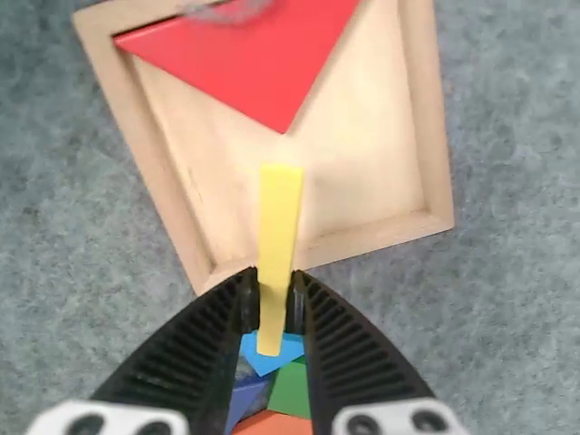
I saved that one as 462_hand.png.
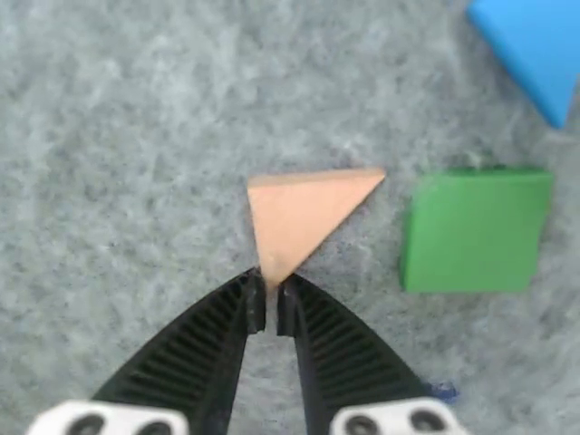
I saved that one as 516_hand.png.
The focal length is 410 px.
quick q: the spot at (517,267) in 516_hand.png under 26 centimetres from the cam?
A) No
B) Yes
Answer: B
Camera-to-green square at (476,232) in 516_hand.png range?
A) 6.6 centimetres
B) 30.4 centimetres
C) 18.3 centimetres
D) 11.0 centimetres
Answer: D
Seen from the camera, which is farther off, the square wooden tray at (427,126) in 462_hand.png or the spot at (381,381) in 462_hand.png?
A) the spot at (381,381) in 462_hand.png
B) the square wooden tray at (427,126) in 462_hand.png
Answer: B
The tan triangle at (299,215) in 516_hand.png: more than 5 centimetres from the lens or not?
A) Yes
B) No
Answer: A
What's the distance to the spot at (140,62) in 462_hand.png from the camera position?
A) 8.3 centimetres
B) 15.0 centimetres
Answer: B
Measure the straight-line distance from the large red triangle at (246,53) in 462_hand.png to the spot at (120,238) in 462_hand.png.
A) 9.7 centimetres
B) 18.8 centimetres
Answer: A
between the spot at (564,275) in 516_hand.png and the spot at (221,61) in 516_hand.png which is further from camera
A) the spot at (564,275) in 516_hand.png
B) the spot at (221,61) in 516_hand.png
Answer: A
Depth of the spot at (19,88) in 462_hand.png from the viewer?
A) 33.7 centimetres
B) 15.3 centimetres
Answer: B
